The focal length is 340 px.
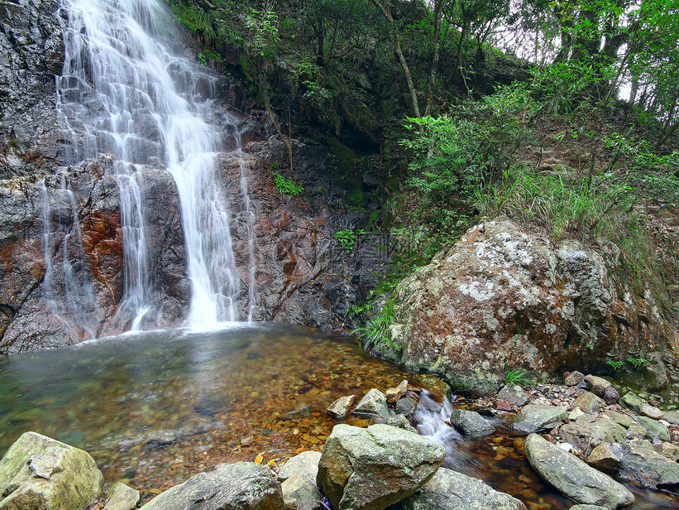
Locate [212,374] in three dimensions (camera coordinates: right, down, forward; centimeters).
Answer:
(-183, 173, 488)

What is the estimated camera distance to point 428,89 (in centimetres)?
970

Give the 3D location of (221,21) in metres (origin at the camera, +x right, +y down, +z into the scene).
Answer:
(-3.34, -6.58, 9.53)

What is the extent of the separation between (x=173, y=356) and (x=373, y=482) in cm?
445

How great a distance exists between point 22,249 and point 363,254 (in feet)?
22.4

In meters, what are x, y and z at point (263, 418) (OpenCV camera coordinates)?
(-0.85, 1.83, 3.77)

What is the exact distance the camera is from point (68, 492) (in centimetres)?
245

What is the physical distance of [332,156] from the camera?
1056 centimetres

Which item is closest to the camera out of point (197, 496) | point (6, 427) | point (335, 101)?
point (197, 496)

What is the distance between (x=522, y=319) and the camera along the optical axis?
15.1 ft

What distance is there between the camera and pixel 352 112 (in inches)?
425

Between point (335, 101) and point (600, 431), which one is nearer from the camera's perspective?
point (600, 431)

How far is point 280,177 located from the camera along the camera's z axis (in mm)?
9555

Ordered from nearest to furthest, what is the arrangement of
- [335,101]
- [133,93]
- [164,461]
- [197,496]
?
[197,496] < [164,461] < [133,93] < [335,101]

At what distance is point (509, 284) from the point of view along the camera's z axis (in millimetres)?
4725

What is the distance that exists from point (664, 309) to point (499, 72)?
30.5 feet

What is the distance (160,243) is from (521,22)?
1218 centimetres

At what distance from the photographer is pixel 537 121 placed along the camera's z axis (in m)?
6.41

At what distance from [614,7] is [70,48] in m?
11.3

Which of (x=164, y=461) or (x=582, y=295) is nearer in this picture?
(x=164, y=461)

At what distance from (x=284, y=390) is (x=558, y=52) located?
10.2m

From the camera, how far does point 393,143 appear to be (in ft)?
33.5

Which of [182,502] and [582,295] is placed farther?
[582,295]
